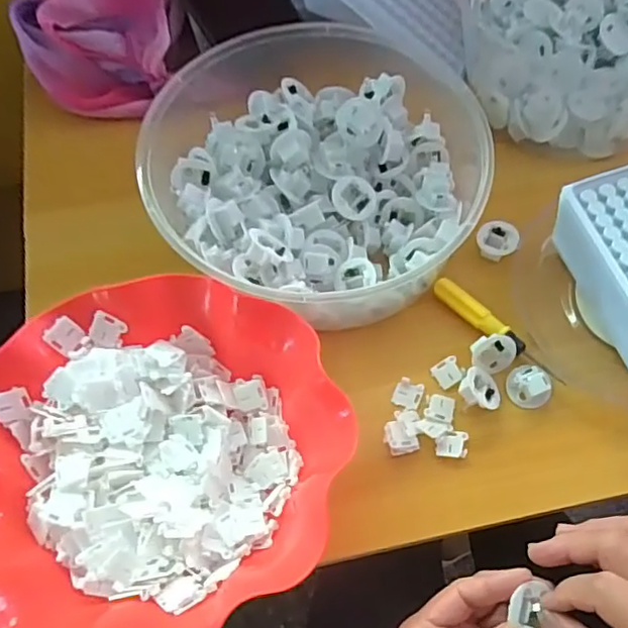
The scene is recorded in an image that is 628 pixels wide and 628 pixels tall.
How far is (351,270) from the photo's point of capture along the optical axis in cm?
43.9

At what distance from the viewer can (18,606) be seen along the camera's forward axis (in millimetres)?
352

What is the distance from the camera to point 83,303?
16.50 inches

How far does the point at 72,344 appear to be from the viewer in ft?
1.374

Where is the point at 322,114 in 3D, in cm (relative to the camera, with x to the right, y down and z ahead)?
(1.3, -14.6, 50.4)

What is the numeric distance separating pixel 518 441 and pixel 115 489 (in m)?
0.259

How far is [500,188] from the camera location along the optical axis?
524mm

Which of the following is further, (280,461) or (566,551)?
(280,461)

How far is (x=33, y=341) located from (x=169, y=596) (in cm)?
18.0

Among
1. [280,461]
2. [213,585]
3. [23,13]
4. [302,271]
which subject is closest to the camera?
[213,585]

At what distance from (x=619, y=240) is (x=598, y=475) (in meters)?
0.162

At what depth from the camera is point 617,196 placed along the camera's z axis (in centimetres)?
41.3

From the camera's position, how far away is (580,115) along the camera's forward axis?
0.503 meters

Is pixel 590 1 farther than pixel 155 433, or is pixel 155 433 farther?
pixel 590 1

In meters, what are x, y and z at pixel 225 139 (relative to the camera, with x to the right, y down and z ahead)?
(-0.058, -0.121, 0.493)

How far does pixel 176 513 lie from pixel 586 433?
270 millimetres

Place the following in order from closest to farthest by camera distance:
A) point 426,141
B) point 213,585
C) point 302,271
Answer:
point 213,585, point 302,271, point 426,141

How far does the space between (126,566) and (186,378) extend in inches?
4.78

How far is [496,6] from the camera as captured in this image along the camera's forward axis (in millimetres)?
547

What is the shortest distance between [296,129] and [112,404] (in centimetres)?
23.4

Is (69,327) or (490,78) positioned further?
(490,78)

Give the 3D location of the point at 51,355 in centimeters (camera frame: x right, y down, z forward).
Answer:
(-16.1, 3.3, 41.9)

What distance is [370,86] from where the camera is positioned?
0.498m
